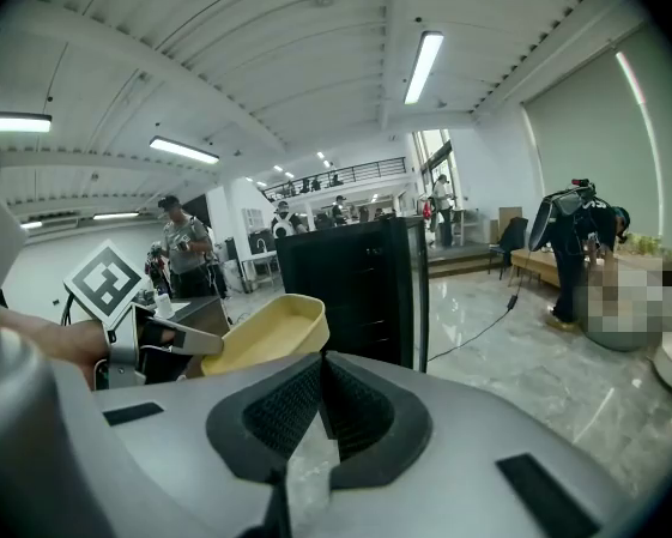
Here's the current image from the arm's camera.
What's the distance from my viewpoint to the container at 270,327? Don't use digits. Eleven inches.
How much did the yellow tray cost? Can't tell from the photo.
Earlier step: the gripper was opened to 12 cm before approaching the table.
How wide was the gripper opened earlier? It was opened to 12 cm.
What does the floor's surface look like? Shiny, with marble-like veining.
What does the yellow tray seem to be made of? It looks like it's made of plastic.
